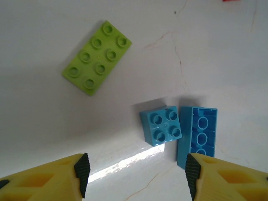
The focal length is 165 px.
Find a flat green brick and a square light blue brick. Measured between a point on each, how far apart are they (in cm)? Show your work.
Flat green brick: pixel (97, 57), depth ≈ 14.4 cm
Square light blue brick: pixel (161, 125), depth ≈ 15.3 cm
Difference across the image ≈ 8.4 cm
Depth difference = 15.3 - 14.4 = 0.9 cm
Distance = √(difference across the image² + depth difference²) = √(8.4² + 0.9²) = 8.4 cm
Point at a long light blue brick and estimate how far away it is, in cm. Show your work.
Location: (198, 134)
Opposite edges: (181, 137), (215, 139)
Size in the image = √((215 - 181)² + (139 - 137)²) = 34 px
Actual size ≈ 3.4 cm
Distance = focal length · actual size / size in the image = 165 · 3.4 / 34 = 16.5 cm
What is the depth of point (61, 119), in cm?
14.3
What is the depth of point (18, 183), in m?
0.061
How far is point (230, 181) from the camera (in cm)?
7.1
